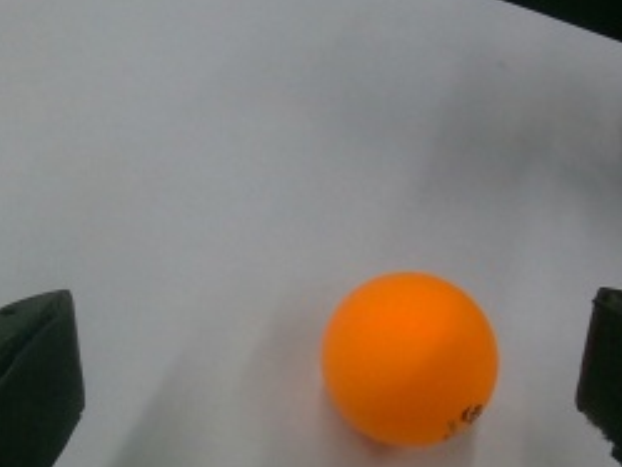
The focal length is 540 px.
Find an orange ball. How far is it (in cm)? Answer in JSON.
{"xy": [410, 343], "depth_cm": 11.1}
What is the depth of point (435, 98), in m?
0.249
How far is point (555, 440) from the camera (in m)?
0.145
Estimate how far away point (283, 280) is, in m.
0.164
